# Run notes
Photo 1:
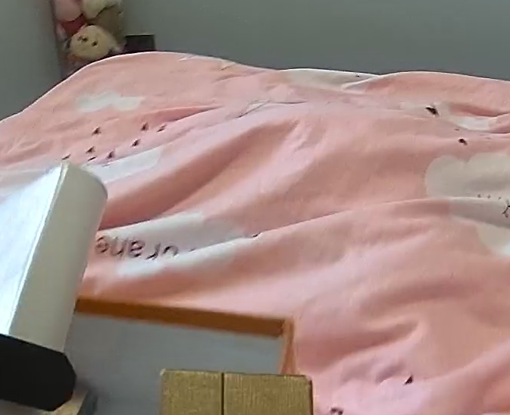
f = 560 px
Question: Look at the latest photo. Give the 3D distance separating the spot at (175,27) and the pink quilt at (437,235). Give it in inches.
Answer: Best guess: 73.1 in.

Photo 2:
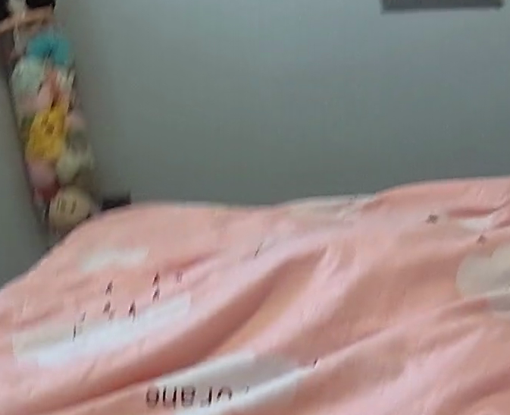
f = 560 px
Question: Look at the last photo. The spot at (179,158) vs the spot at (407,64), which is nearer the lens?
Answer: the spot at (407,64)

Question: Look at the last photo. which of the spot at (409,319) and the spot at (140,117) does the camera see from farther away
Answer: I think the spot at (140,117).

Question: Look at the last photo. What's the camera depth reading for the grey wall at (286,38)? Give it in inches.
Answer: About 77.4 in from the camera.

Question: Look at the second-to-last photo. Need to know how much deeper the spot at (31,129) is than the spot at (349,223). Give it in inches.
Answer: It's 14.8 in deeper.

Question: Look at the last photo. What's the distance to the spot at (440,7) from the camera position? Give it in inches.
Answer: It's roughly 71.1 in from the lens.

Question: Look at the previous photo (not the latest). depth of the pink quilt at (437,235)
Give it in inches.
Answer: 20.1 in from the camera.

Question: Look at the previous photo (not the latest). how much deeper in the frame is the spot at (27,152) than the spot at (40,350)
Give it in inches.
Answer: Around 26.6 in, I think.

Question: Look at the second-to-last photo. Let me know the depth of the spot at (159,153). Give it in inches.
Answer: The spot at (159,153) sits about 26.1 in away.

